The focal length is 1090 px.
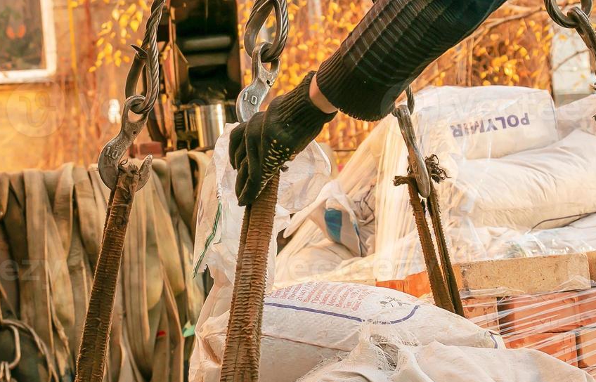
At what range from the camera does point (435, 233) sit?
121 inches

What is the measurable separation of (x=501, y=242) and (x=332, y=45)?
16.0 feet

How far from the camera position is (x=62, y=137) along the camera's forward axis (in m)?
10.7

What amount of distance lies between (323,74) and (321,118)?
109 millimetres

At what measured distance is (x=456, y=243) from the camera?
4.65 m

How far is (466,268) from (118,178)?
1.51m

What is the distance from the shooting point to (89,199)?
4652 millimetres

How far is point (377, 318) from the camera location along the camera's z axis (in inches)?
103

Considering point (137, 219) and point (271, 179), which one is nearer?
point (271, 179)

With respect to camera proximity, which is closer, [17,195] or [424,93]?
[17,195]

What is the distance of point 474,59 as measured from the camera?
934 cm

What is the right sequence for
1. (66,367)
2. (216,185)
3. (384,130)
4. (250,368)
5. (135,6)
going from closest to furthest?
1. (250,368)
2. (216,185)
3. (66,367)
4. (384,130)
5. (135,6)

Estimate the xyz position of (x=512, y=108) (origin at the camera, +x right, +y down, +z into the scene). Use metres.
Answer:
(1.07, -0.41, 5.41)

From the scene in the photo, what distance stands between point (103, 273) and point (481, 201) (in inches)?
104

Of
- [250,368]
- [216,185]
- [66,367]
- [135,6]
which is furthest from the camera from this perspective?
[135,6]

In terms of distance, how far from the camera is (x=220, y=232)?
2.44 meters

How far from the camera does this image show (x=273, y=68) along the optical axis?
2328 mm

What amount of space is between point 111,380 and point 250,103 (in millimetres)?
2557

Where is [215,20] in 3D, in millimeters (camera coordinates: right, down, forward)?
(-429, -889, 5613)

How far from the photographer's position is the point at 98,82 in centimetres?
1071

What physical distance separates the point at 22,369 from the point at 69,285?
389mm

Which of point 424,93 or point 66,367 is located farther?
point 424,93

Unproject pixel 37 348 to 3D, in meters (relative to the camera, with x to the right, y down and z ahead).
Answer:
(-1.06, 0.64, 4.47)
